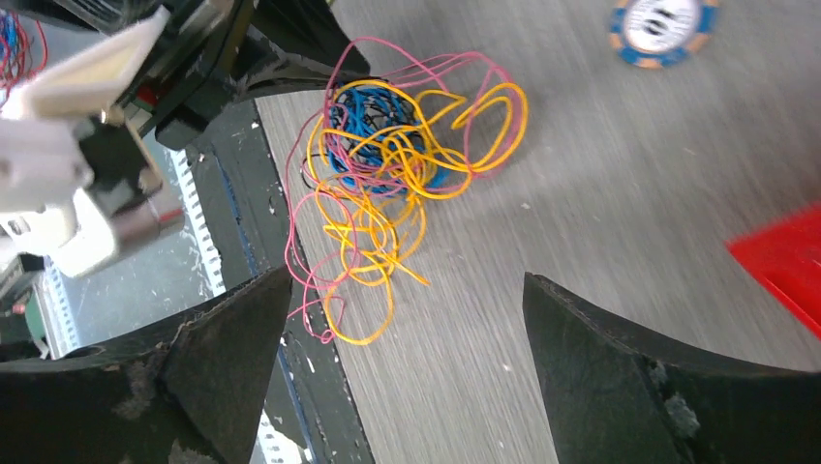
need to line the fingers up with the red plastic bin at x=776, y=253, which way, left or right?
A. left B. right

B

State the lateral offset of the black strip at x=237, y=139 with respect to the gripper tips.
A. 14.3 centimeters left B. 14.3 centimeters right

A

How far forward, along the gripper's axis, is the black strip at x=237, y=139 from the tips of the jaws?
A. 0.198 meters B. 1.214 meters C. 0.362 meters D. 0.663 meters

A

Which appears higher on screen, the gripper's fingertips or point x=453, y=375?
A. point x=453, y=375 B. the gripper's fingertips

B

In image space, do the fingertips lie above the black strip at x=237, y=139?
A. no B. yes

A

